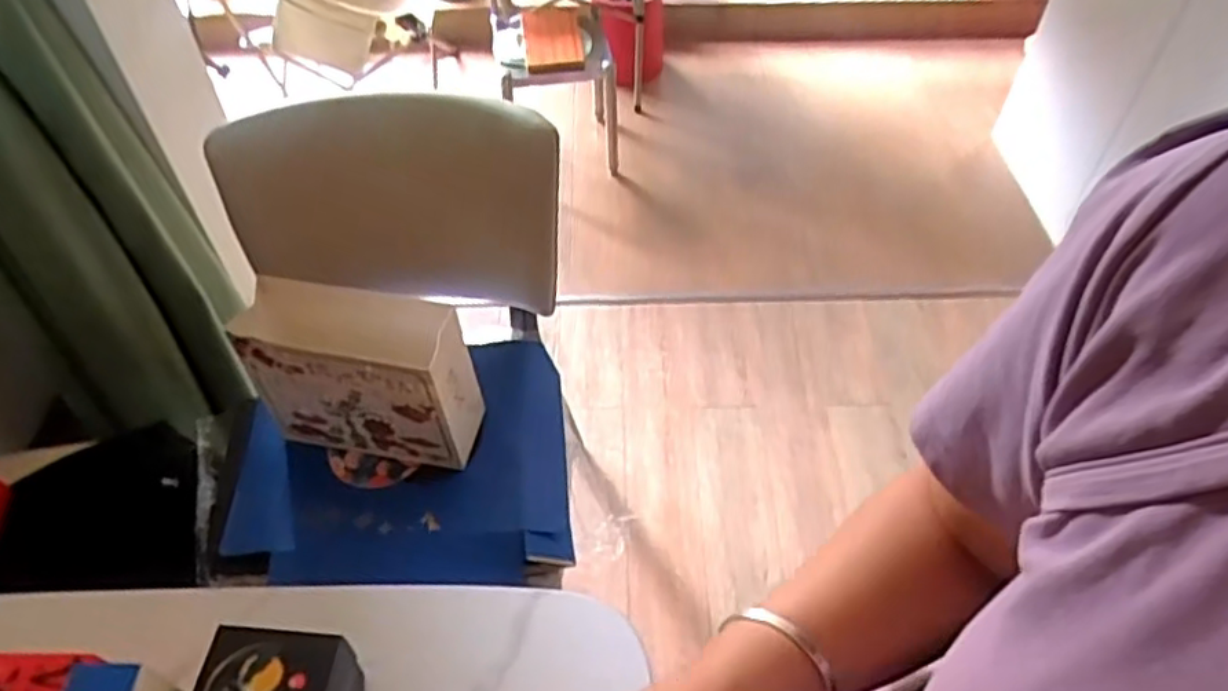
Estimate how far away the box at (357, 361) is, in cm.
106.1
